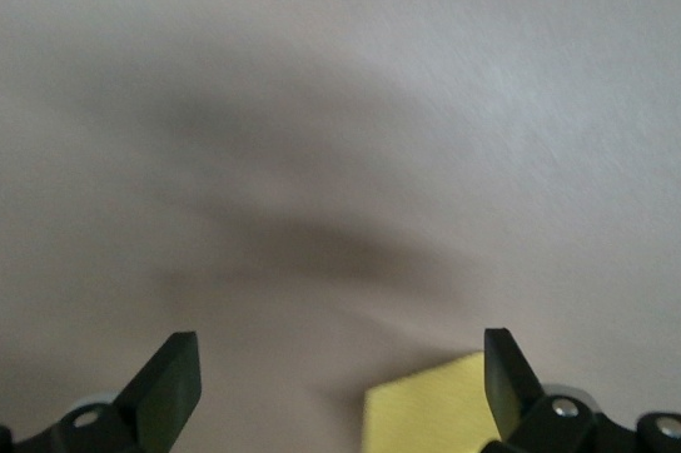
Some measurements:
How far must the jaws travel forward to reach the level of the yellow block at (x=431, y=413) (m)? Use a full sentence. Measured along the approach axis, the fingertips are short of the yellow block at (x=431, y=413) by 0.03 m.
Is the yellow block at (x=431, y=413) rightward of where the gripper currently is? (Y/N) Y
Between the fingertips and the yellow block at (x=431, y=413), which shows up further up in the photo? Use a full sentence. In the photo, the fingertips appear further up.
